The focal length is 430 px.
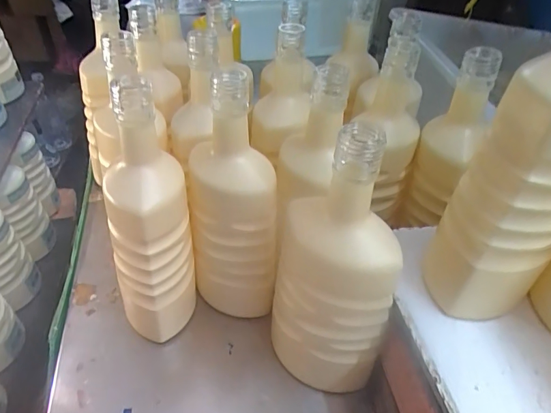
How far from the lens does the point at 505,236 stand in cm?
28.2

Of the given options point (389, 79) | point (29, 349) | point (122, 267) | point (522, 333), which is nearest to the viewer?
point (522, 333)

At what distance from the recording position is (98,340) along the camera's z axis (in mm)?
424

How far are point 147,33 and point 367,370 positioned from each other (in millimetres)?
386

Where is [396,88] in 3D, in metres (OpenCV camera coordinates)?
(0.117, -0.115, 0.426)

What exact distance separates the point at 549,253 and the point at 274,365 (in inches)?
10.02

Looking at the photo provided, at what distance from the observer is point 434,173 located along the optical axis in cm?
45.1

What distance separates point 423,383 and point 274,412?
14.8cm

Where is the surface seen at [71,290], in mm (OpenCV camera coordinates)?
(-224, 92, 458)

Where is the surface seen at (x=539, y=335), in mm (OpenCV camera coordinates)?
(194, 95, 327)

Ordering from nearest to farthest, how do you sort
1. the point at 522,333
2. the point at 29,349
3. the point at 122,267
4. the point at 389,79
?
the point at 522,333 < the point at 122,267 < the point at 389,79 < the point at 29,349

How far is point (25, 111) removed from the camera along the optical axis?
70.1 centimetres

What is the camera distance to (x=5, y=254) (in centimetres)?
65.1

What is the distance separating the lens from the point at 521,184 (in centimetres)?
26.2

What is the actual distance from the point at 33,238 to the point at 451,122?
2.364 ft

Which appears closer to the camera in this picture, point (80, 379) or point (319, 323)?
point (319, 323)

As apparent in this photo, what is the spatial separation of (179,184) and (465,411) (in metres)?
0.266

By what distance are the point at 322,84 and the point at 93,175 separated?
37.8cm

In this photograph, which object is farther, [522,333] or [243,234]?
[243,234]

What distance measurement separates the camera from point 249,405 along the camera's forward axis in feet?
1.294

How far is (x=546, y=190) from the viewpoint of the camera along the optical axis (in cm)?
26.1

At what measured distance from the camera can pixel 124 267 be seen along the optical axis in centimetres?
37.6

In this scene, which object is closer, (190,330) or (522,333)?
(522,333)
